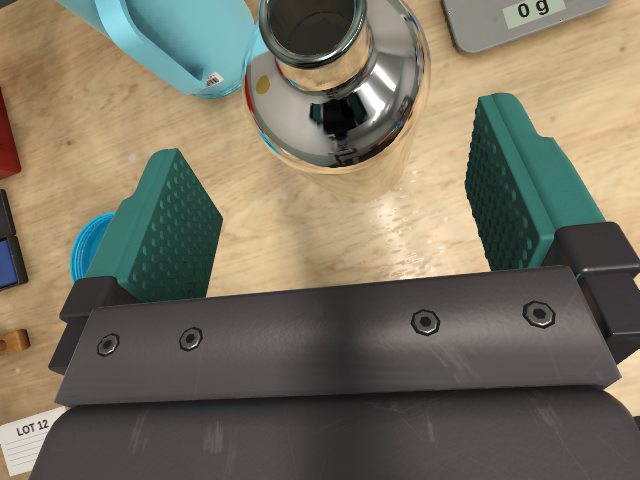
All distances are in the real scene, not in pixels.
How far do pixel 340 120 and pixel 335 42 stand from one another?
0.442ft

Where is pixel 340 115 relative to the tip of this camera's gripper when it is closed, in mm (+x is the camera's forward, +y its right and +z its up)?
(62, 8, 39)

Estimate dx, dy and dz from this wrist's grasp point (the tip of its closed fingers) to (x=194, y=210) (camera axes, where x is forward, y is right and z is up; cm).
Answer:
(0.0, -4.7, -1.5)

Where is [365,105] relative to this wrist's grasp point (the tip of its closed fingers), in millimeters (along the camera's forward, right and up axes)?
(60, 21, 44)

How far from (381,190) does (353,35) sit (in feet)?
0.73

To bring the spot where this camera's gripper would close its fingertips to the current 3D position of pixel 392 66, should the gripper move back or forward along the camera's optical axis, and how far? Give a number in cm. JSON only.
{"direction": "forward", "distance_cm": 5.8}

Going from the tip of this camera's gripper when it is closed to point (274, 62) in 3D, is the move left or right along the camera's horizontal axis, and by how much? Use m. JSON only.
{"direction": "left", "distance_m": 0.027}

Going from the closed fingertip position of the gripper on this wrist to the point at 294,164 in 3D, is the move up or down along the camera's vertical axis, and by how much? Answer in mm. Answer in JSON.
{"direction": "up", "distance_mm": 20}

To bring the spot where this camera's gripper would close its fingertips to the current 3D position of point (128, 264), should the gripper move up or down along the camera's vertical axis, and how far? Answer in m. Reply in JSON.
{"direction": "down", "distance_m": 0.032}

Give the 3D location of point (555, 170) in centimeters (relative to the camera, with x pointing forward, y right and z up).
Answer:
(8.3, 5.4, 1.6)

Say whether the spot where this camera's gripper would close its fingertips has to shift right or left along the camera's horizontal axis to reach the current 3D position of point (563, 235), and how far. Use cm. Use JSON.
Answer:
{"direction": "right", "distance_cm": 4.5}

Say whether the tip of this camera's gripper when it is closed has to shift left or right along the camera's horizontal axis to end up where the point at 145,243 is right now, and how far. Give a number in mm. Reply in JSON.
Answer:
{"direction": "left", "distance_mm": 51}

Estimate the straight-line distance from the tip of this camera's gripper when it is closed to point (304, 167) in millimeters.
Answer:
94

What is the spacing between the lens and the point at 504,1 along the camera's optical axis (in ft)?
1.33

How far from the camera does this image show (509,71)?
1.384 ft

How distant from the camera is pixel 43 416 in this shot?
0.53 metres

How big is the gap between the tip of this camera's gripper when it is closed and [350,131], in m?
0.07

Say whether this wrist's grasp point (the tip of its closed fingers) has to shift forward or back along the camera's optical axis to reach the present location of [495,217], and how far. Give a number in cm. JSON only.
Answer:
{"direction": "back", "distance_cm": 2.9}

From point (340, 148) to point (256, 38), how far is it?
0.08m

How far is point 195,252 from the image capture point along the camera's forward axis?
0.413 feet
